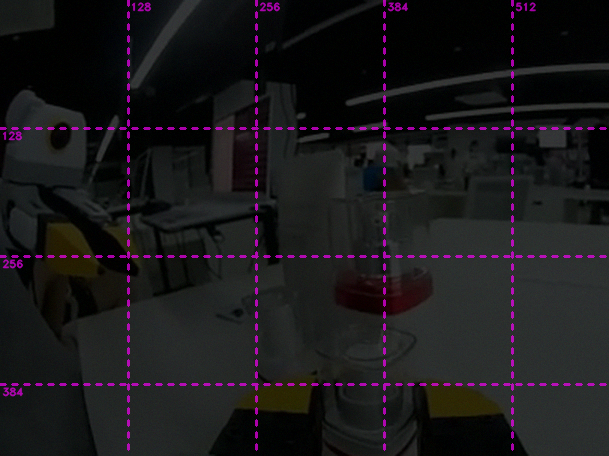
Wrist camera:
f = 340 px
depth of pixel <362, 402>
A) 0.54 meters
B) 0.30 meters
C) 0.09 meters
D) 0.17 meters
C
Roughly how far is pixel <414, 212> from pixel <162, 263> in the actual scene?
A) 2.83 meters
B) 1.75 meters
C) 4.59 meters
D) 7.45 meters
B
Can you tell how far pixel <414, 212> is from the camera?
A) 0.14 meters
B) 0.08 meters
A
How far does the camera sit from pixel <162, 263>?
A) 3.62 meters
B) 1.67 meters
B
